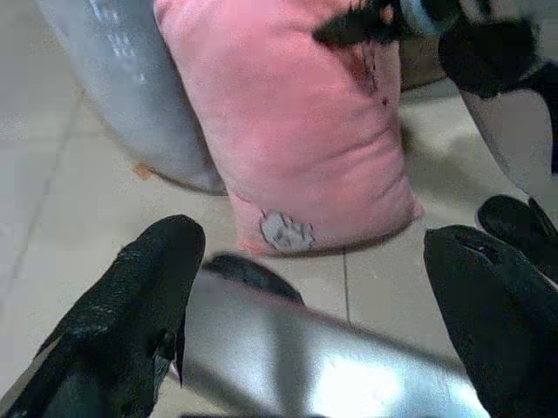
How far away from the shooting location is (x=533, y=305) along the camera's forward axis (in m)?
0.064

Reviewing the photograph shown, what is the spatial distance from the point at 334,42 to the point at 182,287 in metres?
0.305

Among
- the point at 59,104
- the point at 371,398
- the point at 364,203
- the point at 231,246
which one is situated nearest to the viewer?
the point at 371,398

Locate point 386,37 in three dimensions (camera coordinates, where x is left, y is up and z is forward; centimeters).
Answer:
(-8.9, 15.1, 31.1)

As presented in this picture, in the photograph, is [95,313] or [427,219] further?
[427,219]

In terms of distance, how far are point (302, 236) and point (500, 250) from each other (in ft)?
1.375

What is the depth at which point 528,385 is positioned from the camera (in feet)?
0.210

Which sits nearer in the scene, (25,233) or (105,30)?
(105,30)

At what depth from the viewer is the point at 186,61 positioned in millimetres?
396

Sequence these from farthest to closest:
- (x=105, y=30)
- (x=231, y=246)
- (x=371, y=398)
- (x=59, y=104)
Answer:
1. (x=59, y=104)
2. (x=231, y=246)
3. (x=105, y=30)
4. (x=371, y=398)

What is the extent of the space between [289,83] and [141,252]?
0.318 metres

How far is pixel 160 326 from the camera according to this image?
0.070 metres

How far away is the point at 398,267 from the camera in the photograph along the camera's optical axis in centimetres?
52.4

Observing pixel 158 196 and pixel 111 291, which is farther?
pixel 158 196

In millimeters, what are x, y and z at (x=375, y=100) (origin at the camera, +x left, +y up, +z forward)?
(-94, 114, 371)

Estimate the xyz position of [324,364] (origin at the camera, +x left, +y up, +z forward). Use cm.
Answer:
(-1.6, -6.2, 14.2)

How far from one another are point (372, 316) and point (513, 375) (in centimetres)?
45.9

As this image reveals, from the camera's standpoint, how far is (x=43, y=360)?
0.191ft

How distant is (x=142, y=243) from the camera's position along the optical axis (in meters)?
0.076

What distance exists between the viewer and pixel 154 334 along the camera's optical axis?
0.223 ft

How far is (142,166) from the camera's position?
68.0 centimetres

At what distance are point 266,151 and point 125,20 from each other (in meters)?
0.207

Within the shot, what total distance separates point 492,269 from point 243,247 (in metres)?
0.507
